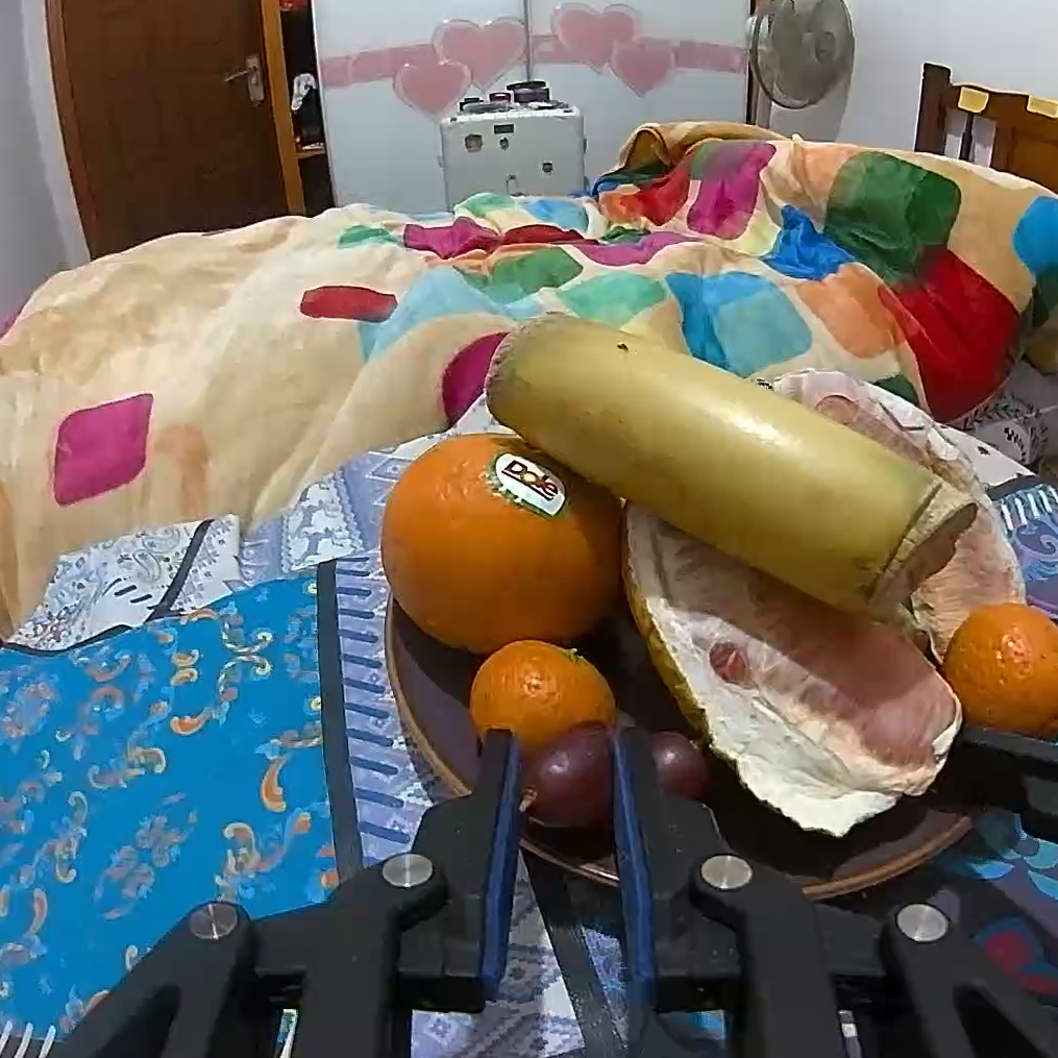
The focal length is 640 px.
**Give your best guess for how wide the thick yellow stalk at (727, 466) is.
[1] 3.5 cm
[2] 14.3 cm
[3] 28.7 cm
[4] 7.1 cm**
1

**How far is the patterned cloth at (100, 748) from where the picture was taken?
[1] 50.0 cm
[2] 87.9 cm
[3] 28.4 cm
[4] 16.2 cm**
4

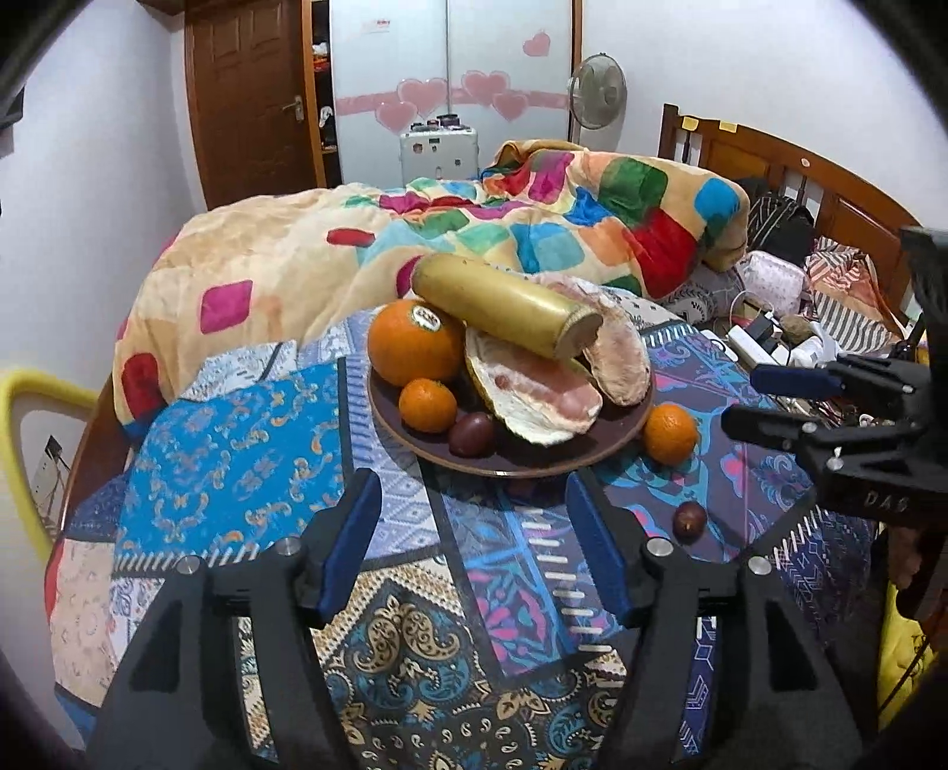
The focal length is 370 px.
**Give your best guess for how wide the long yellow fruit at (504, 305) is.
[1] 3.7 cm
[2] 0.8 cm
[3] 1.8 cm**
1

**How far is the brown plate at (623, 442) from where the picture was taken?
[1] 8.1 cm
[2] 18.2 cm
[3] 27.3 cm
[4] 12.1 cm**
2

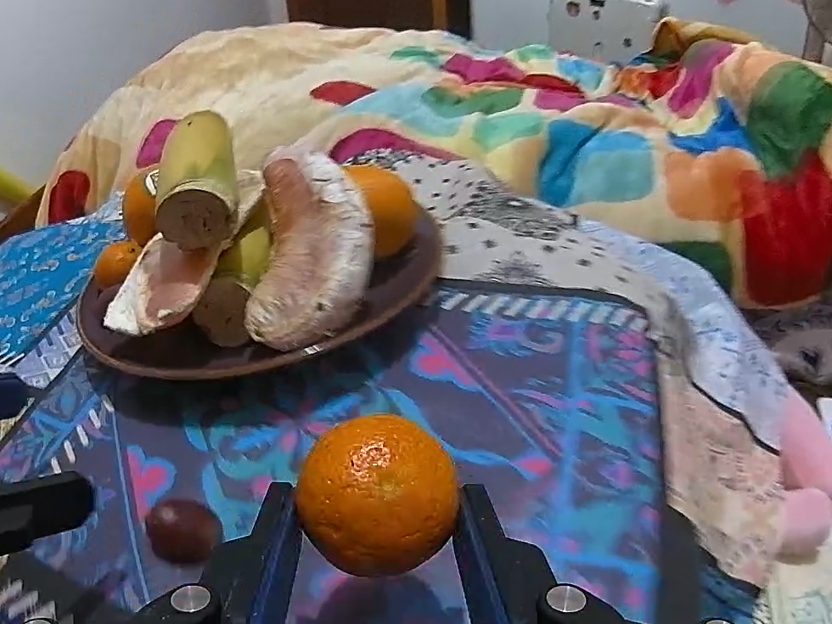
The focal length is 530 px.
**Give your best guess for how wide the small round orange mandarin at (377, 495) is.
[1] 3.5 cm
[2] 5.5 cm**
1

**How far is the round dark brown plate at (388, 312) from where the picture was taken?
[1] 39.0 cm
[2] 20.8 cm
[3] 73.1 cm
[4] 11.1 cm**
2

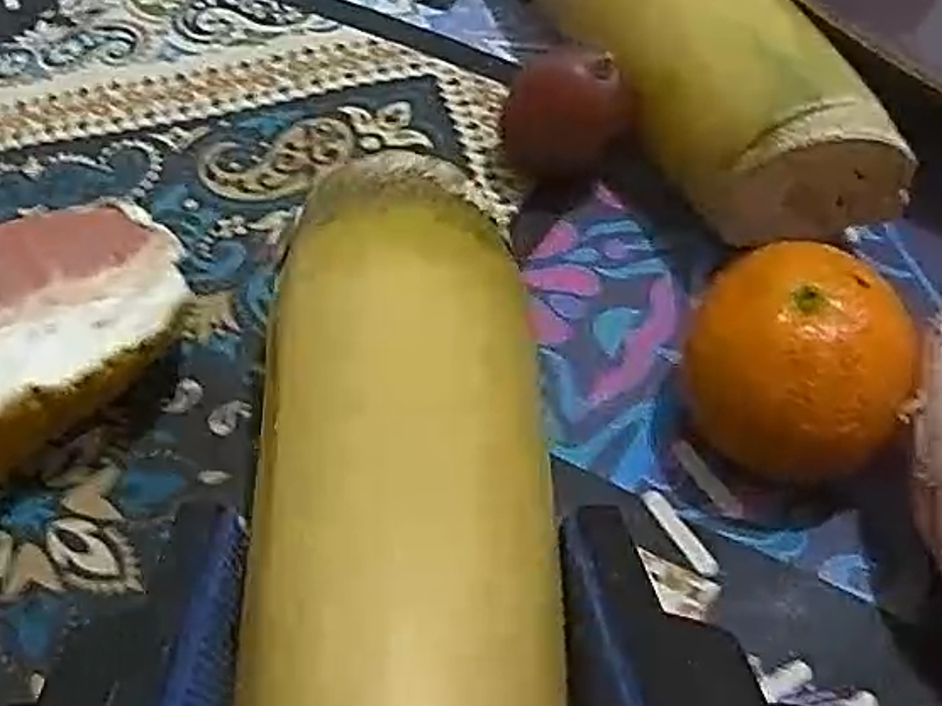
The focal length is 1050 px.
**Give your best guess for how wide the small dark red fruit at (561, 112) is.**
2.4 cm

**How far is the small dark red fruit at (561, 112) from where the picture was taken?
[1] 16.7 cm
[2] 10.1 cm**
1

